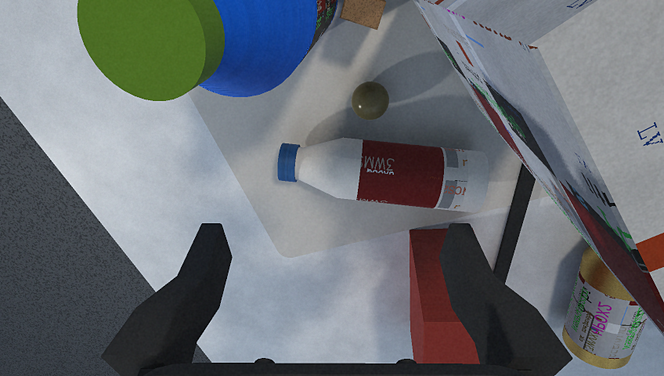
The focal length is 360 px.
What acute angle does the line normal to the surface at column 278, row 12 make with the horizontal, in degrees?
25
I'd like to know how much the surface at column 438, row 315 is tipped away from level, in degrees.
90
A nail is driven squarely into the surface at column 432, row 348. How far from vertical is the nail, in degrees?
0
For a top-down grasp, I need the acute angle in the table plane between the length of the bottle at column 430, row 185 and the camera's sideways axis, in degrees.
4
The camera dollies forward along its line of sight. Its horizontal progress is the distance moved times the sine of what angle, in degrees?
31
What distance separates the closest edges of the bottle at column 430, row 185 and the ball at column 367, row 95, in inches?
0.6
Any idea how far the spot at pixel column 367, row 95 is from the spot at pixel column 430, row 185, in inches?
3.1
